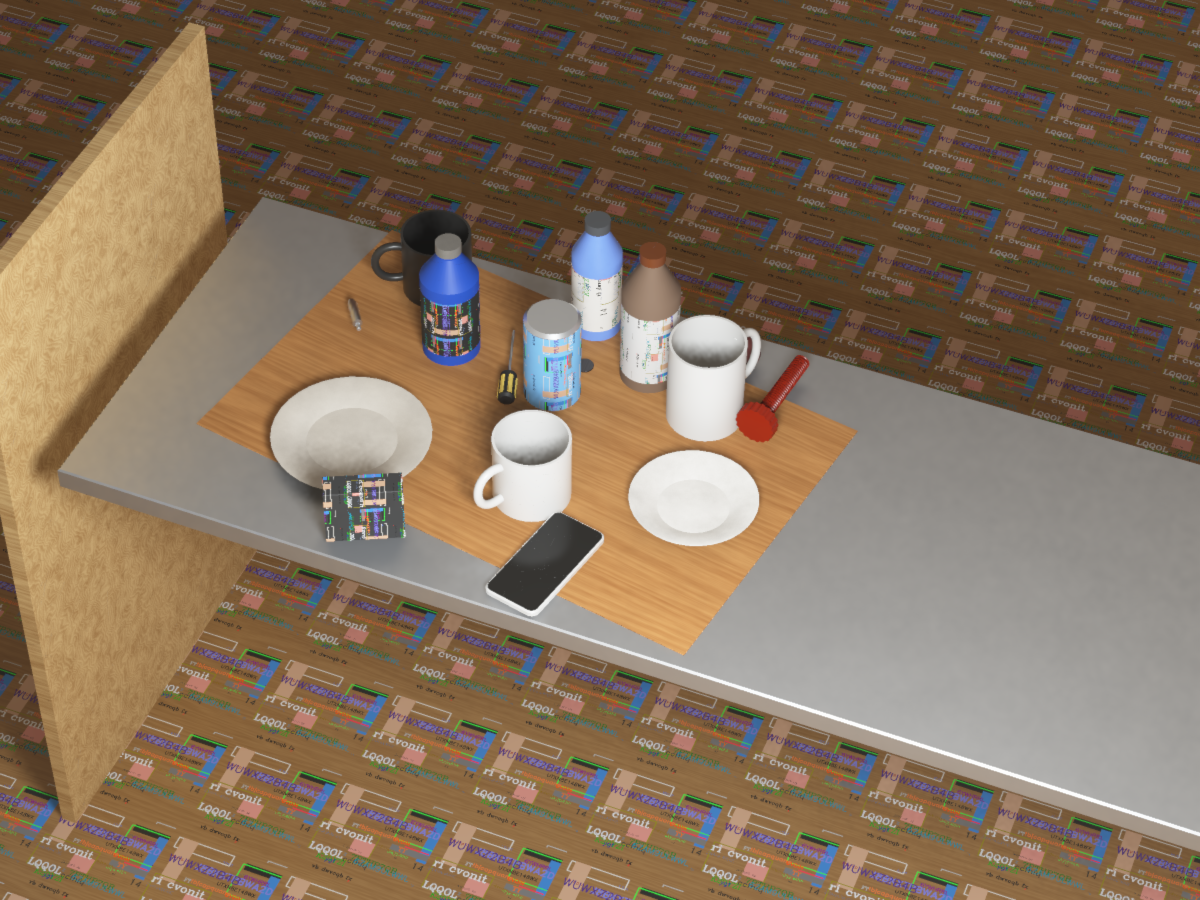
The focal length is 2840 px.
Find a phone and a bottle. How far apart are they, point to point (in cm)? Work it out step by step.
Phone: at (544, 564), depth ~ 308.4 cm
Bottle: at (648, 320), depth ~ 319.8 cm
Offset in the image plane ~ 29.4 cm
Depth offset = 319.8 - 308.4 = 11.4 cm
Distance = sqrt(offset in the image plane**2 + depth offset**2) = sqrt(29.4**2 + 11.4**2) = 31.5 cm
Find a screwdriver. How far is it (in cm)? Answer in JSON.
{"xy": [508, 381], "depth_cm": 326.2}
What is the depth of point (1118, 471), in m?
3.21
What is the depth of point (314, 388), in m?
3.26
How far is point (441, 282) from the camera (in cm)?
322.4
